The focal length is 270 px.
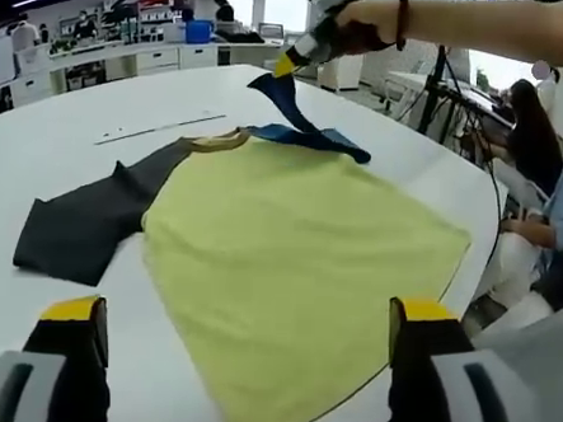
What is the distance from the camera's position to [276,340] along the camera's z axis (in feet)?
0.649

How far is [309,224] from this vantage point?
1.005 ft

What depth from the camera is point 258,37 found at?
2.481m

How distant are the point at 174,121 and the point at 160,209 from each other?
315 millimetres

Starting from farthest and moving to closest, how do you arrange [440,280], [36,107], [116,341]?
[36,107] → [440,280] → [116,341]

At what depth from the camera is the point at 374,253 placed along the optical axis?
283 mm

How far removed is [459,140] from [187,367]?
7.307 feet

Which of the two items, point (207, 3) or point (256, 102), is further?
point (207, 3)

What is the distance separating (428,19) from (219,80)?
77.1cm

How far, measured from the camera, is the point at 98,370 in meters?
0.065

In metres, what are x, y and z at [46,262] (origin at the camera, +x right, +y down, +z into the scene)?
(-0.240, 0.061, 0.196)

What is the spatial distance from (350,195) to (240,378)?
0.885ft

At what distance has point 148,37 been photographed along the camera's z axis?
3.682 m

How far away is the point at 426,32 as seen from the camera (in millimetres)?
222

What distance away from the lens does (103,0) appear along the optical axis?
11.102 ft

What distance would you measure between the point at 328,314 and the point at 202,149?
1.063ft

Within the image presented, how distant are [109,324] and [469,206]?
53.7cm

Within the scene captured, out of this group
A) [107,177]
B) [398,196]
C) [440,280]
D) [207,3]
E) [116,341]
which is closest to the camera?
[116,341]

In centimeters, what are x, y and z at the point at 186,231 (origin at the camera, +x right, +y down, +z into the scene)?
(-10.0, 2.3, 27.2)

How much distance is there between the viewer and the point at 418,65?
2605mm

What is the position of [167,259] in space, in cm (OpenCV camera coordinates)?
(-10.9, 4.9, 24.2)

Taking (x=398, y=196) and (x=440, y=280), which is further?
(x=398, y=196)

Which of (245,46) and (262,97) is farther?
(245,46)
